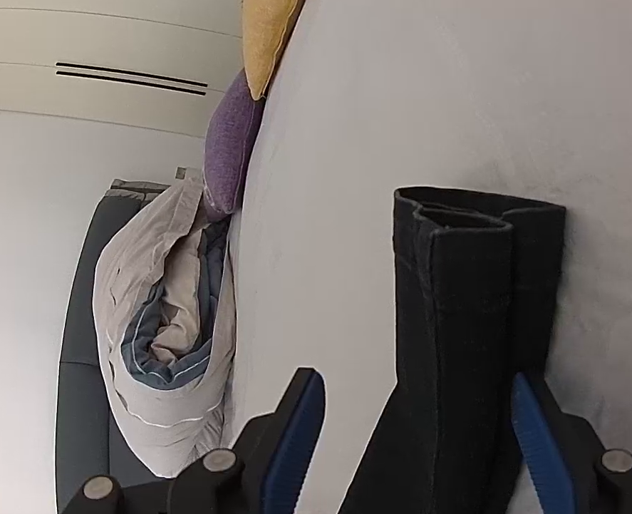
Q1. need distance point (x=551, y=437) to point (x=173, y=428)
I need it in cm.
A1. 99.1 cm

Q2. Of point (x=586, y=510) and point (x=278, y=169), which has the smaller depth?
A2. point (x=586, y=510)

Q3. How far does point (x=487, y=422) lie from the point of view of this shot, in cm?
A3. 11.9 cm

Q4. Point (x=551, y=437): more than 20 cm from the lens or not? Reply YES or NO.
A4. NO

